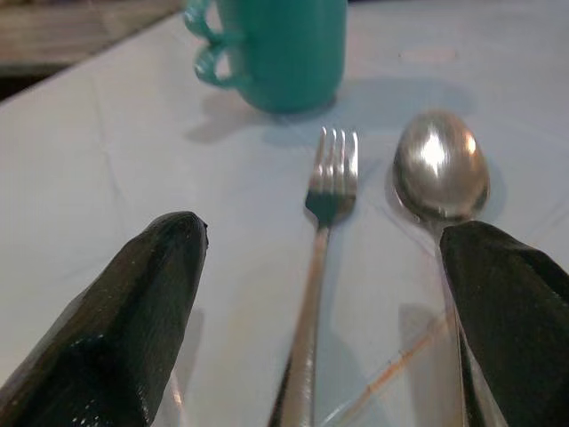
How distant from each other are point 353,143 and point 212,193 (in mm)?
81

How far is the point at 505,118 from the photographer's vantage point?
0.696 ft

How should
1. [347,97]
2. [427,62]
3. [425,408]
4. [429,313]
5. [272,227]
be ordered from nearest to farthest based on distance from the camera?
[425,408], [429,313], [272,227], [347,97], [427,62]

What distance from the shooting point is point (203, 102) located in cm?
27.0

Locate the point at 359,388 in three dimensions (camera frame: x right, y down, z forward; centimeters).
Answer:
(2.1, 5.3, 10.5)

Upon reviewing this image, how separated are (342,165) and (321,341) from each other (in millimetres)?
88

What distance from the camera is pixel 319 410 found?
3.97 inches

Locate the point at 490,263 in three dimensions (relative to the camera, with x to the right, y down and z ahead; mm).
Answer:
(45, 12, 79)

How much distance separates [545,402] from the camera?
2.44 inches

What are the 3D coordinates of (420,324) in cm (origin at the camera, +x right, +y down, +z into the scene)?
(4.4, 3.8, 11.8)

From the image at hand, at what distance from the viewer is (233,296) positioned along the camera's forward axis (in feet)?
0.435

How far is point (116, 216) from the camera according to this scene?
0.577 ft

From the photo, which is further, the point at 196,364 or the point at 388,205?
the point at 388,205

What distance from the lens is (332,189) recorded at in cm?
16.6

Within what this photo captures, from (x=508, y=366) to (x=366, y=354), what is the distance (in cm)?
4.7

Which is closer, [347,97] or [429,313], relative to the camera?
[429,313]

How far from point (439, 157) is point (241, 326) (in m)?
0.105

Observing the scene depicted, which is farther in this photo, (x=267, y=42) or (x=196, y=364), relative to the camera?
(x=267, y=42)

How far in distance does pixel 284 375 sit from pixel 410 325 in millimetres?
44

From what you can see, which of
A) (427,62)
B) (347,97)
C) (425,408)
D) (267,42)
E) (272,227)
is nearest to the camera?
(425,408)

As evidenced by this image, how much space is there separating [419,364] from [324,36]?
168mm

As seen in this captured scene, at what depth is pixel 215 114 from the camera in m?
0.253

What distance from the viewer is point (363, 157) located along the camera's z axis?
7.54 inches
